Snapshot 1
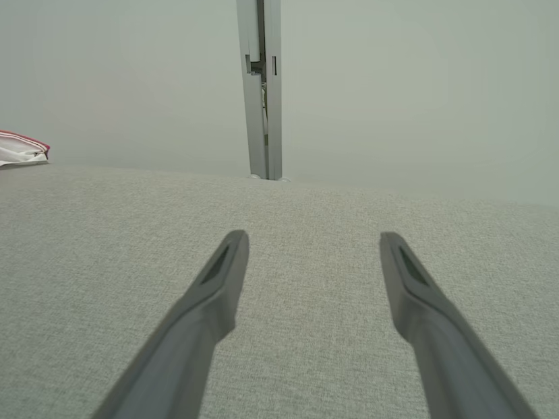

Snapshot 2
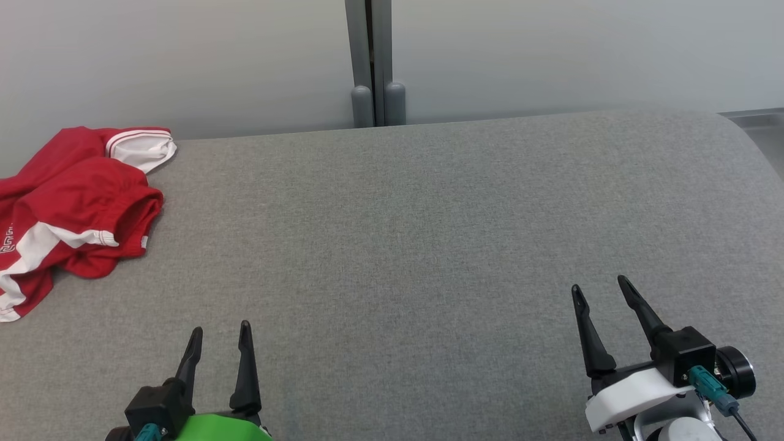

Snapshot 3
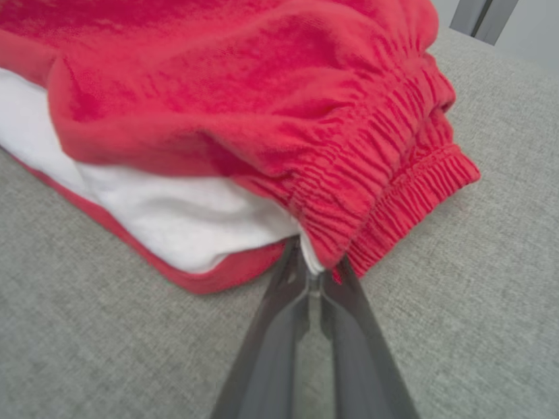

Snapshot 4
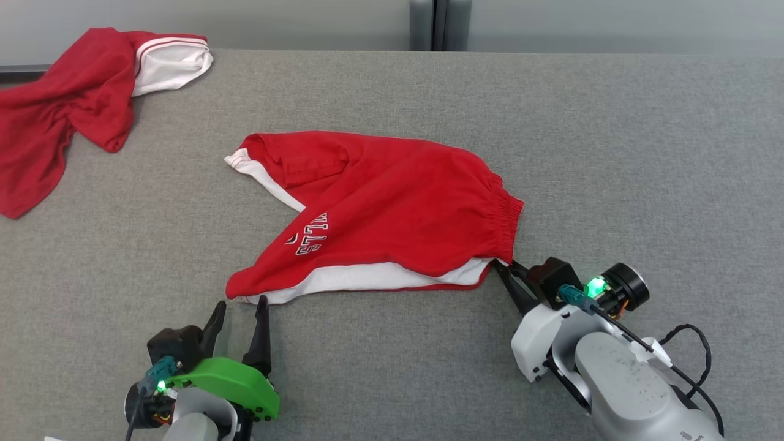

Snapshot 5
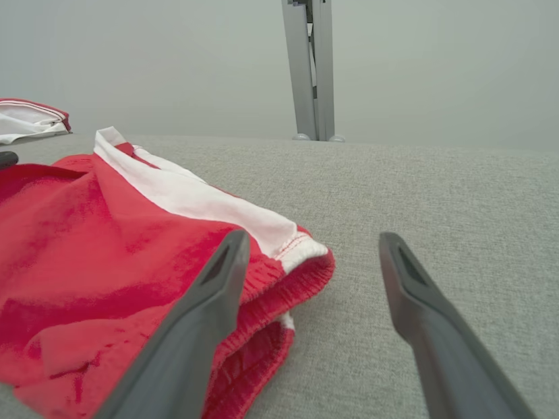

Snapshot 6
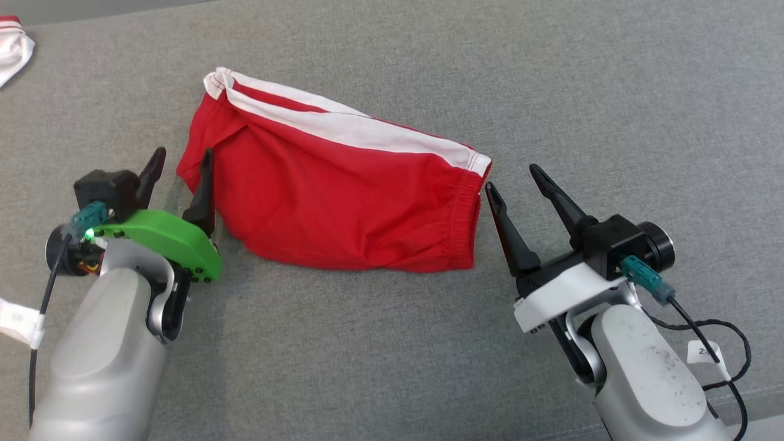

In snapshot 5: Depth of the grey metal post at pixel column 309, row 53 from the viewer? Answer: 58.3 centimeters.
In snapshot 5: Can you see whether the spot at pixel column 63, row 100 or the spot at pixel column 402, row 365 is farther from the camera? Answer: The spot at pixel column 63, row 100.
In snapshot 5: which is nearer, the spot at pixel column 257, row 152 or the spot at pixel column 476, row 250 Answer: The spot at pixel column 476, row 250.
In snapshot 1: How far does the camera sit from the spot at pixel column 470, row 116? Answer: 64.4 centimeters.
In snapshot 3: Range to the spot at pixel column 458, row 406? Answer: 9.1 centimeters.
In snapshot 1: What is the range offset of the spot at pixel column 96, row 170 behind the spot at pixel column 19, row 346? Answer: 29.2 centimeters.
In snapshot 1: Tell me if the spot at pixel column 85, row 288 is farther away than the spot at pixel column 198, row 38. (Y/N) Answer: N.
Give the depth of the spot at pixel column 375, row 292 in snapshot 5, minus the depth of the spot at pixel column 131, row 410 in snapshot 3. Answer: 8.4 centimeters.
